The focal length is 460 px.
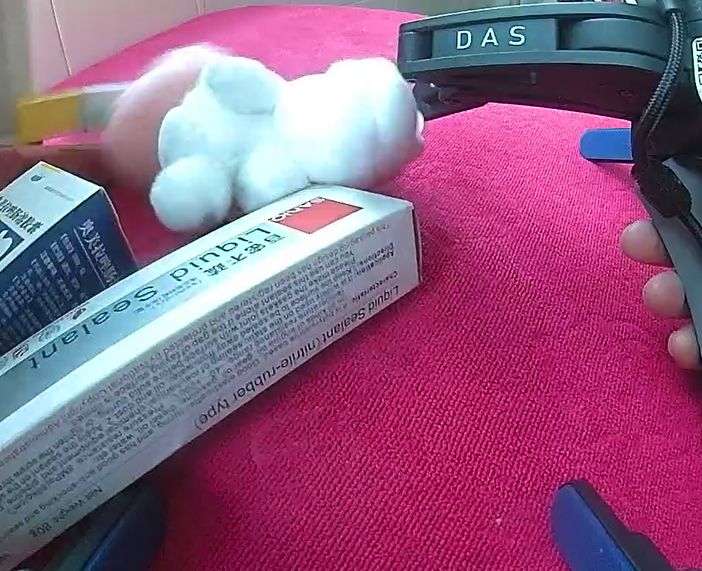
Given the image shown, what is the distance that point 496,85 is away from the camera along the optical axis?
0.126 m

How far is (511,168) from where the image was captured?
221mm

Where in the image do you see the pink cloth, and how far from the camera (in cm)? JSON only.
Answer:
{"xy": [440, 366], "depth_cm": 14.1}

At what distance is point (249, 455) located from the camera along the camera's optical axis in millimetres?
121

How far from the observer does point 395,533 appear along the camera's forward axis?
0.104 metres

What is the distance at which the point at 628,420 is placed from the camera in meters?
0.121

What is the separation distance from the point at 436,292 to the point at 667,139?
95mm

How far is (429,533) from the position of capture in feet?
0.341

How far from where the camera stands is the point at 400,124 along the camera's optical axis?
0.147 meters

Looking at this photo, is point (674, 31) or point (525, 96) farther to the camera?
point (525, 96)

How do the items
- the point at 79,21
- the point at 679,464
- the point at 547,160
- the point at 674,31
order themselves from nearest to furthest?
the point at 674,31 < the point at 679,464 < the point at 547,160 < the point at 79,21

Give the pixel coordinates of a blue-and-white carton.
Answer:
(11,268)

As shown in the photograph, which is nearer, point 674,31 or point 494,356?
point 674,31

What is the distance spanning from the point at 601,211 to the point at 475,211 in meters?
0.066

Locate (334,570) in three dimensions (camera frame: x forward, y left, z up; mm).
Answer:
(97, 4, -69)

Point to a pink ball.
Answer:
(140,118)

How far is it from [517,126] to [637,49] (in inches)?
6.91

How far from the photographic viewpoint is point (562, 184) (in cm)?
21.2

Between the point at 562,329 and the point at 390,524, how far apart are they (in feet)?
0.295

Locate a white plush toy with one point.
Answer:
(281, 132)

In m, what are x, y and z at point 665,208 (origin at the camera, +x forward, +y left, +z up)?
(0.105, -0.086, 0.024)
